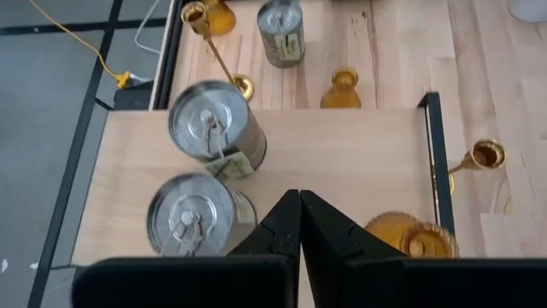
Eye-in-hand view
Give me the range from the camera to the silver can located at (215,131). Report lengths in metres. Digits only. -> 0.246
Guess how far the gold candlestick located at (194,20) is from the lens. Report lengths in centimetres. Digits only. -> 35.1
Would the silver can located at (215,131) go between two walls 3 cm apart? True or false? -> false
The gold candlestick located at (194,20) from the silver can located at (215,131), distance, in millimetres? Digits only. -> 192
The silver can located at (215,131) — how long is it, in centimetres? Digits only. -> 9.9
